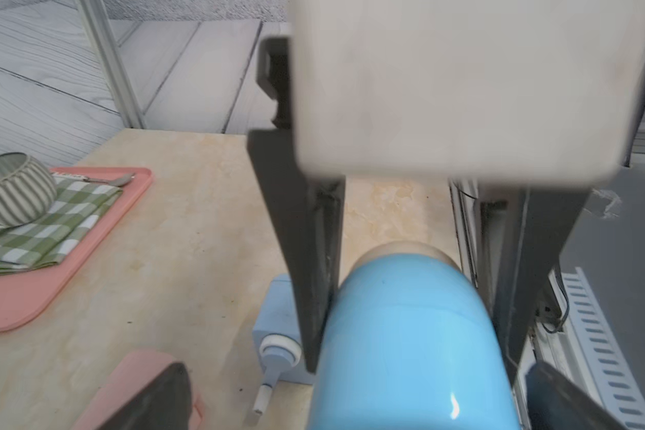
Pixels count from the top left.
### How far away along the pointing direction is the white knob located at <265, 398> from the gripper fingertips?
The white knob located at <265, 398>: 12.3cm.

### What lateral offset do the fingertips have to make up to be aligned with the white knob located at <265, 398>?
That's 7.2cm to the left.

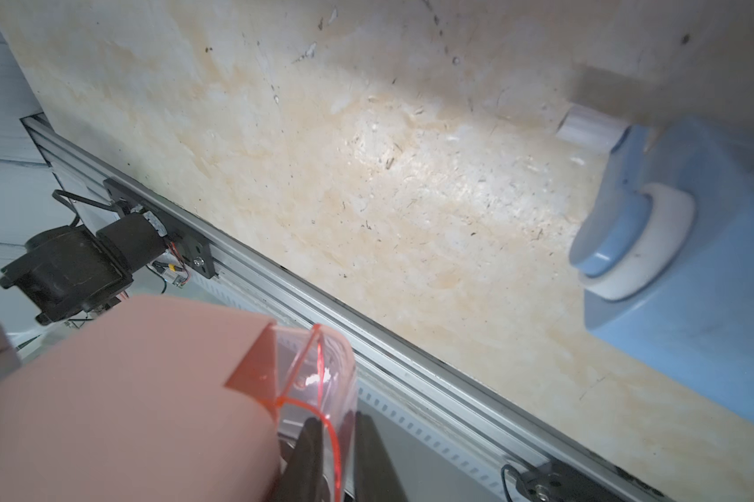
### How far away along the pointing direction is the blue sharpener from the gripper fingertips?
The blue sharpener: 0.6cm.

### What lateral offset do the fingertips have to make up to be aligned with the blue sharpener?
That's 8.8cm to the right.

